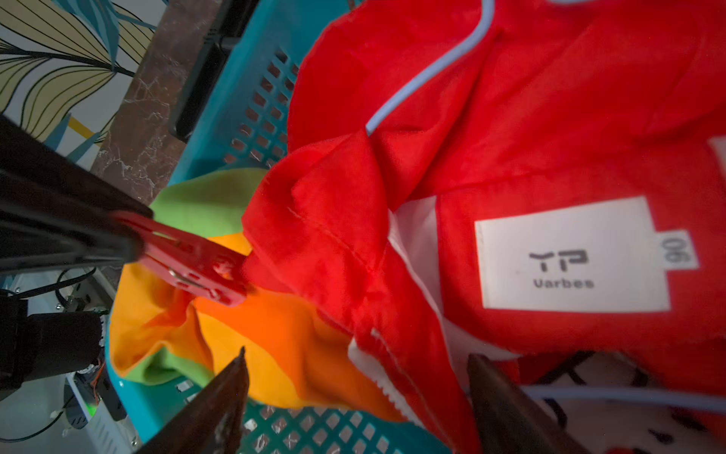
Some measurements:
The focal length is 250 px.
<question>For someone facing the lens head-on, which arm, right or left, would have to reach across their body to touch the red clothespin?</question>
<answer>left</answer>
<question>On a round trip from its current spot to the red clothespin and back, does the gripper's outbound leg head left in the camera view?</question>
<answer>yes</answer>
